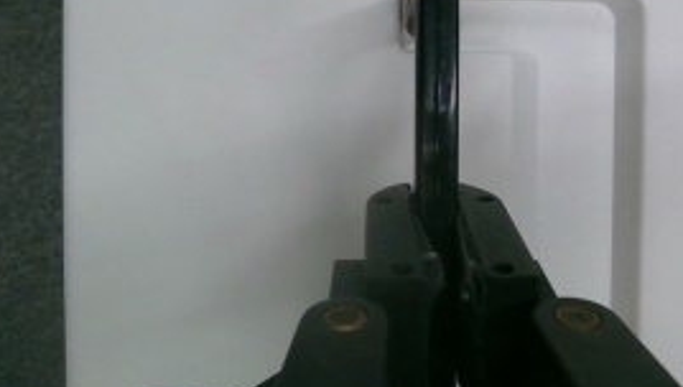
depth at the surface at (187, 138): 163 millimeters.
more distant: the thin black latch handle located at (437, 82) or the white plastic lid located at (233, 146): The white plastic lid.
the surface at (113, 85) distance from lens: 160 millimeters.
